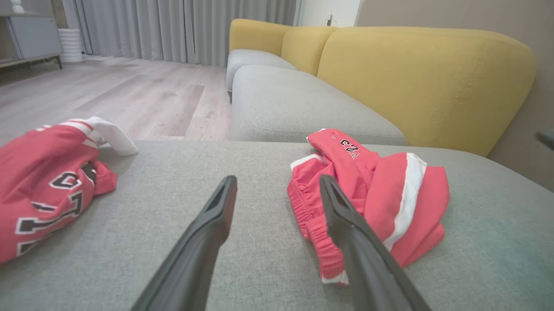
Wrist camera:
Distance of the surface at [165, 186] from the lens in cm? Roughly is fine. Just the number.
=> 26
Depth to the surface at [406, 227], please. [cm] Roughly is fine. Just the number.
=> 18
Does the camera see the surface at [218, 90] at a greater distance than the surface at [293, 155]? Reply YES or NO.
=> YES
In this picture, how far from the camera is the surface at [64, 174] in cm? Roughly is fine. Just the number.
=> 20
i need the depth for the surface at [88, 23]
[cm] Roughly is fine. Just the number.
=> 264
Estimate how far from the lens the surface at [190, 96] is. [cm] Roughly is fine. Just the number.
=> 177
